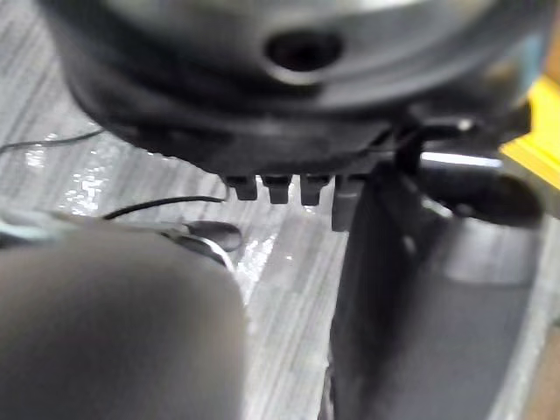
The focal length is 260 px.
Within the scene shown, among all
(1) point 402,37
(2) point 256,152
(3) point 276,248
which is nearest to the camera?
(1) point 402,37

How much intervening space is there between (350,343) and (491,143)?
4.9 cm

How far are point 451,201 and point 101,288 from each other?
0.125 metres

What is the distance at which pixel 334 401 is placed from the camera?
0.070 m

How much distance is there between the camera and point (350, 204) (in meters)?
0.106

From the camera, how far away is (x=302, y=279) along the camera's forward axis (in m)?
0.639

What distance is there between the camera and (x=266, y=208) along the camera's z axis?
60.7 centimetres

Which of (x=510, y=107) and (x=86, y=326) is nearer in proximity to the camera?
(x=510, y=107)

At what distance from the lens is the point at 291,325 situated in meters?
0.642

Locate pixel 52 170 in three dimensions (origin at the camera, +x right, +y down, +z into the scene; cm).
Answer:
(-49.0, -11.0, 53.5)

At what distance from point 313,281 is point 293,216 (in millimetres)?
168

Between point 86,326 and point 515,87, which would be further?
point 86,326

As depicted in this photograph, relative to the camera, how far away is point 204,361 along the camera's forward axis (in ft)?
0.408

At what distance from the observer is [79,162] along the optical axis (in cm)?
54.3

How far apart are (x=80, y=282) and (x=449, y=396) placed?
130 millimetres

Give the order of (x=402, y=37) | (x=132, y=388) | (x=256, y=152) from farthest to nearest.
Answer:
(x=132, y=388) → (x=256, y=152) → (x=402, y=37)

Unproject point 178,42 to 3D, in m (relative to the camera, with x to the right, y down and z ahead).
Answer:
(-0.017, -0.027, 0.038)

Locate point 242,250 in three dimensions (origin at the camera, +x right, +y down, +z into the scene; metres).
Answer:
(-0.113, 0.062, 0.602)

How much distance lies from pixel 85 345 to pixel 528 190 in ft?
0.388

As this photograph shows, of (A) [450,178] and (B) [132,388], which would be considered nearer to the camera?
(A) [450,178]

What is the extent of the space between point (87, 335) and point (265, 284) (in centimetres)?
54.7

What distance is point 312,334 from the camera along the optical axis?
656mm

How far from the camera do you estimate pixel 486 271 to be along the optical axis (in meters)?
0.040
